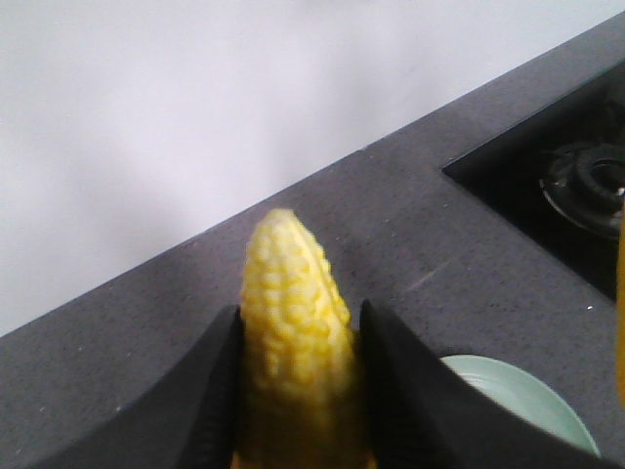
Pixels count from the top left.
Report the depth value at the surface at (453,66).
Depth: 76.0 cm.
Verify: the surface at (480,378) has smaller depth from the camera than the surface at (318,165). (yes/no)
yes
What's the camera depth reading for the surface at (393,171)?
I'd say 71.2 cm.
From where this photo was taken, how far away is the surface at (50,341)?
That's 55.1 cm.
